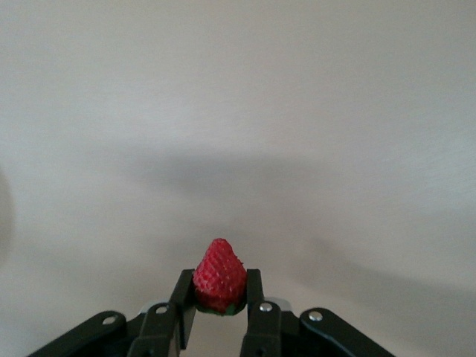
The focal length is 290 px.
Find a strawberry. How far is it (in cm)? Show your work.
Location: (220, 274)
Edge pixels: (216, 313), (222, 238)
Apparent size = √((222 - 216)² + (313 - 238)²) = 75 px
Actual size ≈ 3.8 cm
Distance = focal length · actual size / apparent size = 290 · 3.8 / 75 = 14.7 cm
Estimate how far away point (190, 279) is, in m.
0.147
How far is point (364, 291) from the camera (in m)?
0.220
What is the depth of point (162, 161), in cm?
27.3
